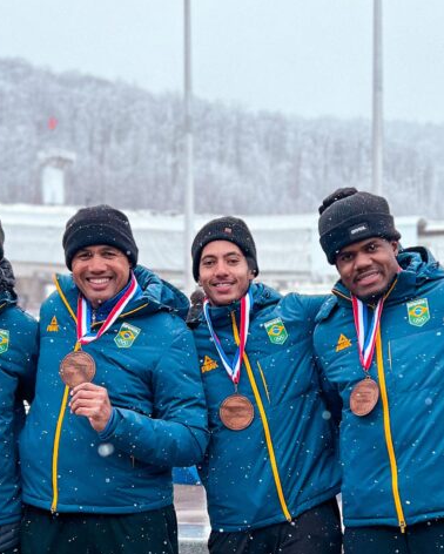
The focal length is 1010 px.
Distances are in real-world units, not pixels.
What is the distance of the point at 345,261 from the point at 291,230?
35389mm

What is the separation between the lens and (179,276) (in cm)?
3521

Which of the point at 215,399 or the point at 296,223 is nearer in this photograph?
the point at 215,399

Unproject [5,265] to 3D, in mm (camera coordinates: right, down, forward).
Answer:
(-631, -32, 2946)

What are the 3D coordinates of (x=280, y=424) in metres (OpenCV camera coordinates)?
(0.16, 0.40, 2.73)

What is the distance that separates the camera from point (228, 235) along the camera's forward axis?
9.36ft

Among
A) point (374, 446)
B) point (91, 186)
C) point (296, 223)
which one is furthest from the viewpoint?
point (91, 186)

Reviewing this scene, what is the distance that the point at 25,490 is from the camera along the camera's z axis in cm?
270

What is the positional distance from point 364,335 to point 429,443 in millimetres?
328

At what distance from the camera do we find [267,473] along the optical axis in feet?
8.80

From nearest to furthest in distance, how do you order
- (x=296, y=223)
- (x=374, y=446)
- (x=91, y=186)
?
(x=374, y=446), (x=296, y=223), (x=91, y=186)

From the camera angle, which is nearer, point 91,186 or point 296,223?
point 296,223

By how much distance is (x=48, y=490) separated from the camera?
2626 millimetres

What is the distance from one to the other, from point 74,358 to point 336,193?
2.84 ft

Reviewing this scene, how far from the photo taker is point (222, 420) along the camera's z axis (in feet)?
9.05

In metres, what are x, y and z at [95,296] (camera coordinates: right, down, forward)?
(-0.34, 0.05, 2.76)

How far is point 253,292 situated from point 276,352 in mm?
193

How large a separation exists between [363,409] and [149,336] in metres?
0.61

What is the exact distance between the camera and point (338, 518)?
2.71 metres

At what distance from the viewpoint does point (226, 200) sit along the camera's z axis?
79778 millimetres

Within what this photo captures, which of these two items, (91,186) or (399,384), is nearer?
(399,384)

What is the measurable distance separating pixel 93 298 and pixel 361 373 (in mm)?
752

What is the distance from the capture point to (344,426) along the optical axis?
2695 mm
